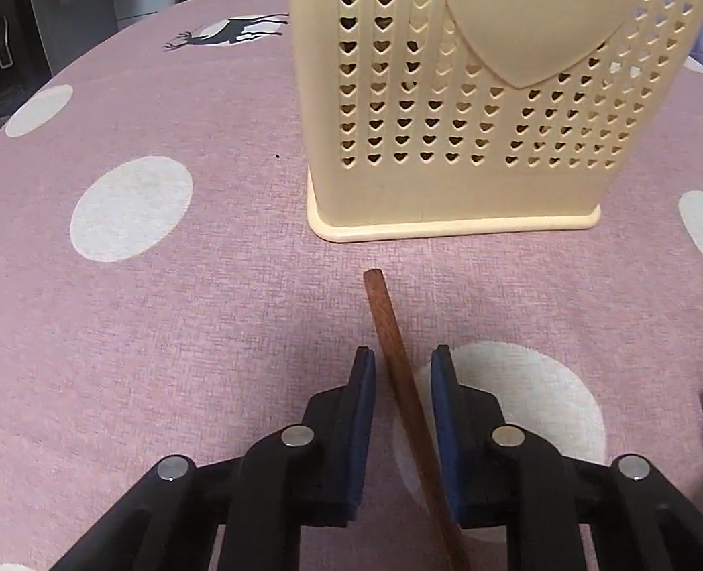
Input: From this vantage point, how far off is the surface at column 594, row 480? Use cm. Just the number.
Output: 6.7
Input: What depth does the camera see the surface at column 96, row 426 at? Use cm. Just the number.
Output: 12.1
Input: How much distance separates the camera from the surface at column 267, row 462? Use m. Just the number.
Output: 0.073
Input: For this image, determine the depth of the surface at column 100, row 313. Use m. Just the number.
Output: 0.145
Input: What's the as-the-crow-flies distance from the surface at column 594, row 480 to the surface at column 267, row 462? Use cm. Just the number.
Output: 6.6
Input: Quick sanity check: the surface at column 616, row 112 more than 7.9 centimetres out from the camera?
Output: Yes.
